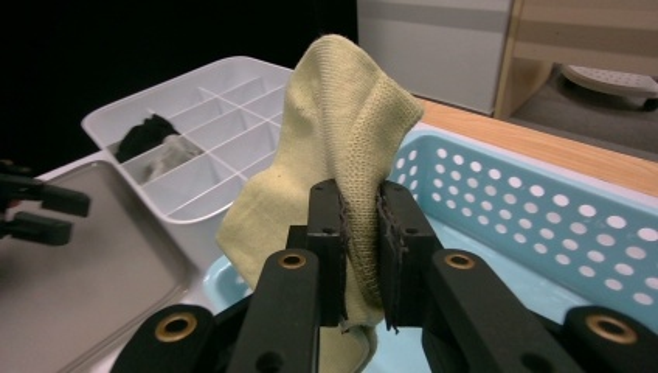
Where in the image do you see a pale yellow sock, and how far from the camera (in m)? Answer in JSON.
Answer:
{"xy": [334, 132], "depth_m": 0.096}

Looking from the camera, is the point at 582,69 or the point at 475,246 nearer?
the point at 475,246

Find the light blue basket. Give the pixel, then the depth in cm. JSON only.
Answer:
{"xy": [543, 210], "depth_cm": 23.0}

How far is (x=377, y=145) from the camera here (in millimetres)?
94

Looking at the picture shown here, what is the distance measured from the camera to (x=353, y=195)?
92 mm

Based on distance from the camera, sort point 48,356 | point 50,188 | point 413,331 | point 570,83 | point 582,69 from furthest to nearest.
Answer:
point 570,83, point 582,69, point 50,188, point 48,356, point 413,331

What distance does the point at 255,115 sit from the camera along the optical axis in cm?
40.6

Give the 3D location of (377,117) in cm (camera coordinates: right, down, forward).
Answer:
(1.4, -1.9, 9.3)

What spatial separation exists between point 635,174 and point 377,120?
40.0cm

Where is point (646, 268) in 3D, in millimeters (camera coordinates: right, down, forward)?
(188, 48, 198)

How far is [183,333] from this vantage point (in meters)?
0.05

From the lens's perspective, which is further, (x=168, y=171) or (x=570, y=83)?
(x=570, y=83)

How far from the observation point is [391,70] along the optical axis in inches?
65.36

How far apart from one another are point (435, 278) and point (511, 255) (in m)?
0.24

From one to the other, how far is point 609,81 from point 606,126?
235 mm

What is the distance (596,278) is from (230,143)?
13.30 inches

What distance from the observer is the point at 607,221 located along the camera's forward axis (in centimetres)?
20.3

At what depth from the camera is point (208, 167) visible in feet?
1.18

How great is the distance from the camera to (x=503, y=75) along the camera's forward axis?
1.33m
